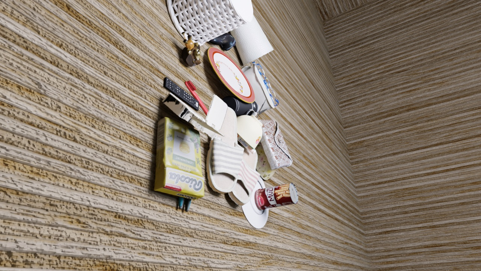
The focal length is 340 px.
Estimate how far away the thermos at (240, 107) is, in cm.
119.6
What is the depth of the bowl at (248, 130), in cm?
111.1
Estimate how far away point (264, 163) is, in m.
1.232
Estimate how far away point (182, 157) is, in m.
0.783
